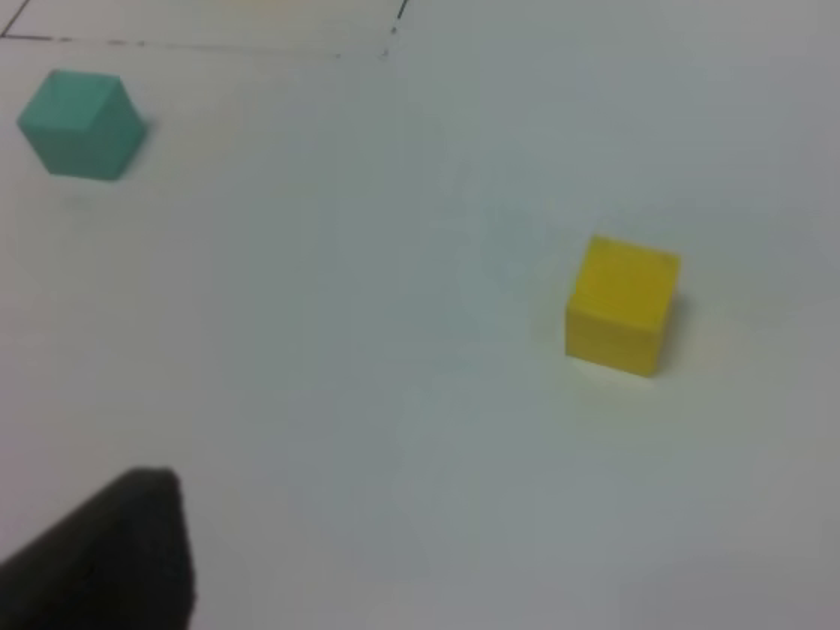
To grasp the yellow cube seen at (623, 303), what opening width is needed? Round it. 4 cm.
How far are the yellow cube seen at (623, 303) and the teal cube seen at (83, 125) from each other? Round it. 28 cm.
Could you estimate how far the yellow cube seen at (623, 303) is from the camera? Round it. 37 cm.
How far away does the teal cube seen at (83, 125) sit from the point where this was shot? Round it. 45 cm.
